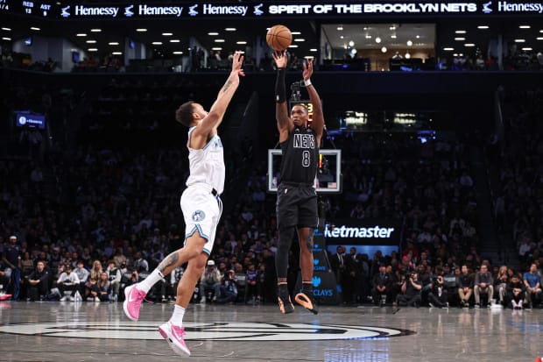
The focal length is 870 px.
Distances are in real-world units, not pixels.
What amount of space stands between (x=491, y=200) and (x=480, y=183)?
1739 millimetres

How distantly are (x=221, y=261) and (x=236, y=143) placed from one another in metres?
9.61

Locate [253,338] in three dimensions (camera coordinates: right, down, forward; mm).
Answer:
(-202, 1770, 9766)

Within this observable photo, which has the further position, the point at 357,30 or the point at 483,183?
the point at 357,30

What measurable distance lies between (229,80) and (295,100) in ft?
7.92

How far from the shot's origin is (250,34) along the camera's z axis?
38.7 meters

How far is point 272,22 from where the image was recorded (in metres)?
36.0

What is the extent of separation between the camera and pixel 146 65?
35.8 metres

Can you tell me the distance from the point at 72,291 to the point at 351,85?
53.9 ft

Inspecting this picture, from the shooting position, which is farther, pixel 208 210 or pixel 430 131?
pixel 430 131

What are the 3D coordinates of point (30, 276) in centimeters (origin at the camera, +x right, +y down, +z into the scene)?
(-602, 238, 2170)

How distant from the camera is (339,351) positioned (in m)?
8.34

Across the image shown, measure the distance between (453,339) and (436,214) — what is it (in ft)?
52.8

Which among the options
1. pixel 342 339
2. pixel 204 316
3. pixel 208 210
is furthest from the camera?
pixel 204 316

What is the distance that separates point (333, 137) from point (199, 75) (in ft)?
20.0

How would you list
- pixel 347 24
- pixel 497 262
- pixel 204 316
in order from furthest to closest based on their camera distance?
1. pixel 347 24
2. pixel 497 262
3. pixel 204 316

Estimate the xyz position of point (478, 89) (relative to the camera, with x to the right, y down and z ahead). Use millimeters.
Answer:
(8119, -3570, 34094)

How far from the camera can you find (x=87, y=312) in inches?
604

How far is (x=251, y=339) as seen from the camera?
31.7ft

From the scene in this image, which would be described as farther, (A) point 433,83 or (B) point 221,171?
(A) point 433,83

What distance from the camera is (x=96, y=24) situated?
36875mm

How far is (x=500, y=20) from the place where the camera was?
35281mm

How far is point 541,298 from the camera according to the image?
20344 mm
